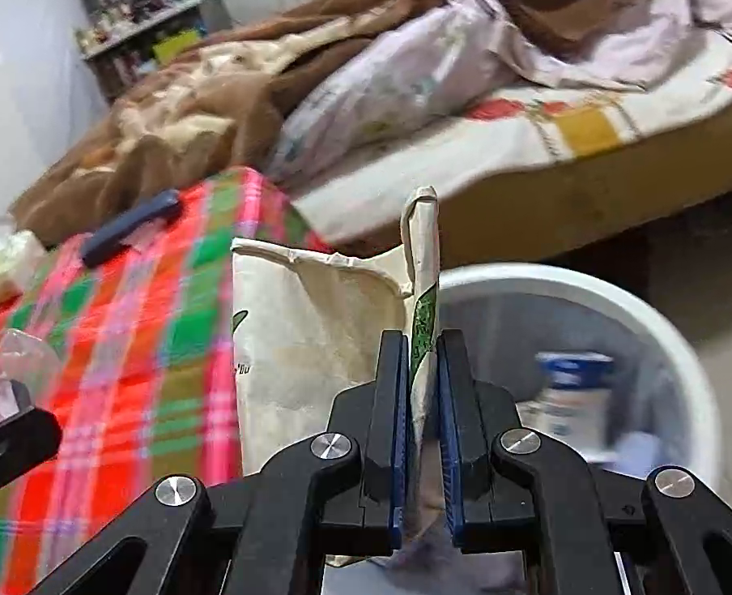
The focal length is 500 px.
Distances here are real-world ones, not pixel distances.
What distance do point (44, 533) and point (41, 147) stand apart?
1.985 metres

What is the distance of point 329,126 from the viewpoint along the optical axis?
696mm

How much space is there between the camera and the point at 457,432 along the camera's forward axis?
0.083 m

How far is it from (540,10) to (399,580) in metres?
0.900

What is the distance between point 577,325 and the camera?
288 millimetres

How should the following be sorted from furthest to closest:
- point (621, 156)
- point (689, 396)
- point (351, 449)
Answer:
point (621, 156) → point (689, 396) → point (351, 449)

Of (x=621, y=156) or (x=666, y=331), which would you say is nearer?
(x=666, y=331)

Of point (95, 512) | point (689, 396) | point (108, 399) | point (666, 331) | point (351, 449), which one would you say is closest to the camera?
point (351, 449)

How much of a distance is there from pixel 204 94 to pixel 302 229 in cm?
54.7

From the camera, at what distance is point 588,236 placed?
675 mm

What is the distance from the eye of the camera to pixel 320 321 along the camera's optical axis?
13.9 cm

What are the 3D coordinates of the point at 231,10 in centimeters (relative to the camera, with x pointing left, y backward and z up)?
(77.4, -232.8, 152.1)

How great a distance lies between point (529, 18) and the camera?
29.67 inches

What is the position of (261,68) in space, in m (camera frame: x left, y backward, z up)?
(0.245, -1.021, 0.504)

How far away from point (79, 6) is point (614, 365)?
9.401ft

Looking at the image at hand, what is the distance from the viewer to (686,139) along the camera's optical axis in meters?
0.582

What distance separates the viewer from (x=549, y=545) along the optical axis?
0.059 meters

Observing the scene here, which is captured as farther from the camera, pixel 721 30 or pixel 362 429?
pixel 721 30

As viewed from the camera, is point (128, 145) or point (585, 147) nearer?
point (585, 147)

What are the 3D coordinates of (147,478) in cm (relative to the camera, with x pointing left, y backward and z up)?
(14.0, -28.5, -11.9)

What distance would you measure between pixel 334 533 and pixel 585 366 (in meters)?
0.223

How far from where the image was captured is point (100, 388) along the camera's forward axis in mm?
363

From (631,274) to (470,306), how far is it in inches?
28.33
